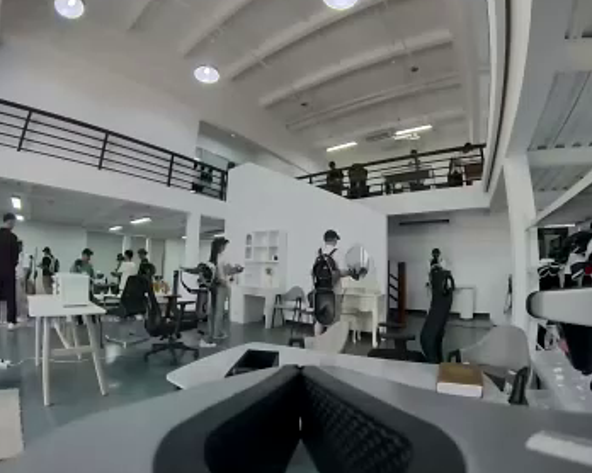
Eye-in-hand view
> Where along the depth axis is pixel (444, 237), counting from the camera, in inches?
217.1 in
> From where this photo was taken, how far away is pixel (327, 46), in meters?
5.511 m
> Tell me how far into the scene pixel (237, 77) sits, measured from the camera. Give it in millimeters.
6584 mm
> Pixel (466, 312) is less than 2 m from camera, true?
No
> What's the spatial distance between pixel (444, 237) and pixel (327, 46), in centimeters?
543.5 cm
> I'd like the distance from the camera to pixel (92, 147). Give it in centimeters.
403.3 cm
